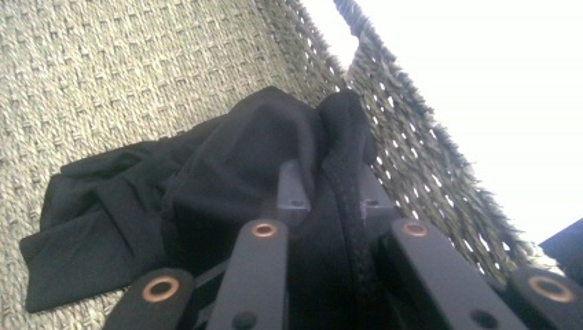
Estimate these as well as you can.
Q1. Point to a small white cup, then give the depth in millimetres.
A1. This photo doesn't show any small white cup.

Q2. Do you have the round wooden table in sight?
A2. No

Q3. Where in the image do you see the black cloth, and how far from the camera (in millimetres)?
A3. <206, 200>, 116 mm

